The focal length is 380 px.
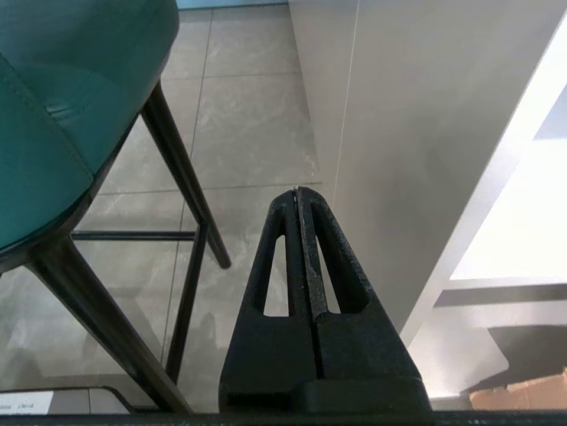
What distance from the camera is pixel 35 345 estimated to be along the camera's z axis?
0.758m

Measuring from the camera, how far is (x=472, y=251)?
337mm

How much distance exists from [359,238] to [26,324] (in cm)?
73.6

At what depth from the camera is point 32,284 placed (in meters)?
0.854

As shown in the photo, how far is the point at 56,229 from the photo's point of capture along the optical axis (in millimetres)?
269

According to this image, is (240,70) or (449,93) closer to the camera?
(449,93)

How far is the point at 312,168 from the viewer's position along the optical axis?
110.1 cm

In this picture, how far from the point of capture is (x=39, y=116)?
219mm

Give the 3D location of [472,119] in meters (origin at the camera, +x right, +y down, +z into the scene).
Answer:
(0.111, -0.055, 0.229)

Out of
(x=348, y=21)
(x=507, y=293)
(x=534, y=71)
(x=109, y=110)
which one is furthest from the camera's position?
(x=507, y=293)

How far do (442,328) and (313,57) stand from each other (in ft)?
2.256

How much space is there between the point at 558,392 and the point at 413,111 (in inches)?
17.02

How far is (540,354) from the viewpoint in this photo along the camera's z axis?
623 millimetres

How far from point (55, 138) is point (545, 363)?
737 millimetres

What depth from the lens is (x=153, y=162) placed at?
3.711 ft

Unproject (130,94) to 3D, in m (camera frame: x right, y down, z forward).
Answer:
(-0.136, -0.105, 0.330)

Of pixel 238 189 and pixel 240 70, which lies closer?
pixel 238 189
